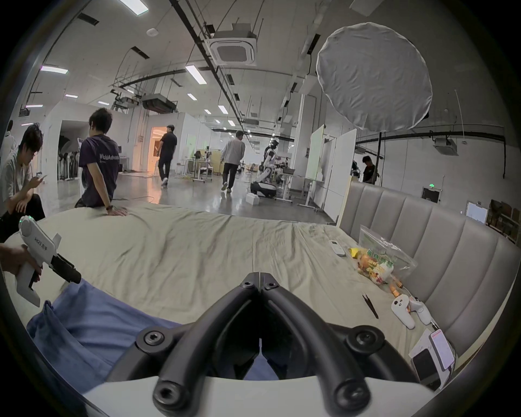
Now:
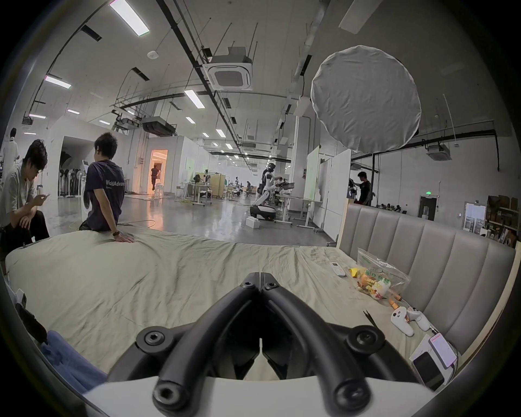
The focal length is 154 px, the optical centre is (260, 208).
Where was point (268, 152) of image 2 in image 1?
[271, 130]
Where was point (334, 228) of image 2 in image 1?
[335, 209]
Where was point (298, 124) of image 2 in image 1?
[303, 103]
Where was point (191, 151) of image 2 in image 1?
[193, 127]
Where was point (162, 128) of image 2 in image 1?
[163, 104]
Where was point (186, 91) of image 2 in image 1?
[188, 67]
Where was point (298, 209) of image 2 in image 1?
[299, 189]
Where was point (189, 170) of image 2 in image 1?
[190, 147]
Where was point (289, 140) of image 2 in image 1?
[294, 119]
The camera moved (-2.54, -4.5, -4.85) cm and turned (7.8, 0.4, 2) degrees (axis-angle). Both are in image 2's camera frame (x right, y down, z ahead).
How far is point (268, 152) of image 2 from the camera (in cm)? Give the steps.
Match in image 1: (271, 130)
Lens distortion: too large to triangulate
Depth ~ 722.0 cm
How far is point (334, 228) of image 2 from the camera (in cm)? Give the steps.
Match in image 1: (335, 209)
Lens distortion: too large to triangulate
Depth ~ 271.8 cm
